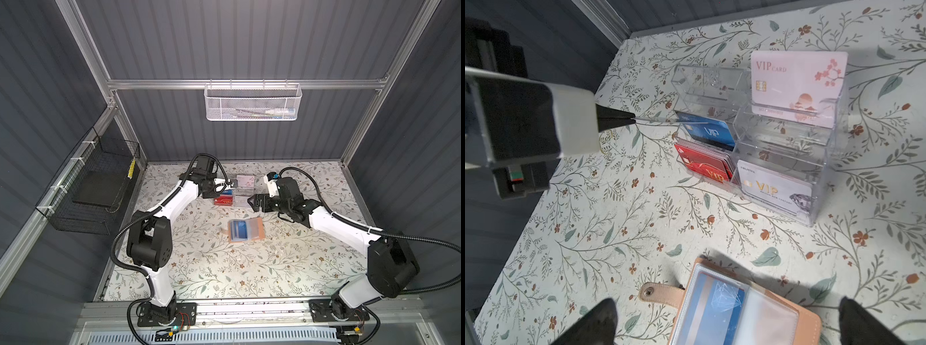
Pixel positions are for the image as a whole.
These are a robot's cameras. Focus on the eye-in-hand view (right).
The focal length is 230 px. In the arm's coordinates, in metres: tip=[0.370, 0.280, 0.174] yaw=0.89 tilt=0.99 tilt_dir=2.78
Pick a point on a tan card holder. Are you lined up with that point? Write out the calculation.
Tan card holder: pixel (804, 341)
Where the gripper would land if lowered straight down: (791, 304)
Offset right in the image ≈ 0.008 m
Offset up in the image ≈ -0.028 m
Image right, in the arm's axes = (cos(yaw), sin(yaw)) = (cos(0.89), sin(0.89)) = (0.629, 0.777)
Image up, in the arm's axes = (-sin(yaw), cos(yaw)) = (-0.777, 0.629)
Move = offset right × image right + offset up × image up = 0.008 × (0.629, 0.777) + (-0.028) × (-0.777, 0.629) = (0.027, -0.011) m
New position = tip + move = (0.370, 0.280) + (0.027, -0.011) = (0.397, 0.269) m
Distance to move = √(0.027² + (-0.011)²) = 0.029 m
Lined up (within 0.02 m)? 0.029 ≥ 0.02, so no
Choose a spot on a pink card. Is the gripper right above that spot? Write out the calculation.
Pink card: pixel (798, 77)
Where the gripper would land if lowered straight down: (791, 304)
Offset right in the image ≈ 0.042 m
Offset up in the image ≈ 0.167 m
Image right, in the arm's axes = (cos(yaw), sin(yaw)) = (cos(0.89), sin(0.89)) = (0.629, 0.777)
Image up, in the arm's axes = (-sin(yaw), cos(yaw)) = (-0.777, 0.629)
Move = offset right × image right + offset up × image up = 0.042 × (0.629, 0.777) + 0.167 × (-0.777, 0.629) = (-0.103, 0.138) m
New position = tip + move = (0.370, 0.280) + (-0.103, 0.138) = (0.267, 0.418) m
Distance to move = √((-0.103)² + 0.138²) = 0.172 m
Lined up (within 0.02 m)? 0.172 ≥ 0.02, so no
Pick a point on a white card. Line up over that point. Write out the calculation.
White card: pixel (774, 189)
Where the gripper would land if lowered straight down: (791, 304)
Offset right in the image ≈ -0.003 m
Offset up in the image ≈ 0.103 m
Image right, in the arm's axes = (cos(yaw), sin(yaw)) = (cos(0.89), sin(0.89)) = (0.629, 0.777)
Image up, in the arm's axes = (-sin(yaw), cos(yaw)) = (-0.777, 0.629)
Move = offset right × image right + offset up × image up = -0.003 × (0.629, 0.777) + 0.103 × (-0.777, 0.629) = (-0.082, 0.062) m
New position = tip + move = (0.370, 0.280) + (-0.082, 0.062) = (0.288, 0.342) m
Distance to move = √((-0.082)² + 0.062²) = 0.103 m
Lined up already (within 0.02 m)? 0.103 ≥ 0.02, so no
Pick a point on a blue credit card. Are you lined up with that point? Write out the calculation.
Blue credit card: pixel (714, 321)
Where the gripper would land if lowered straight down: (791, 304)
Offset right in the image ≈ -0.082 m
Offset up in the image ≈ -0.016 m
Image right, in the arm's axes = (cos(yaw), sin(yaw)) = (cos(0.89), sin(0.89)) = (0.629, 0.777)
Image up, in the arm's axes = (-sin(yaw), cos(yaw)) = (-0.777, 0.629)
Move = offset right × image right + offset up × image up = -0.082 × (0.629, 0.777) + (-0.016) × (-0.777, 0.629) = (-0.039, -0.074) m
New position = tip + move = (0.370, 0.280) + (-0.039, -0.074) = (0.331, 0.206) m
Distance to move = √((-0.039)² + (-0.074)²) = 0.084 m
Lined up (within 0.02 m)? 0.084 ≥ 0.02, so no
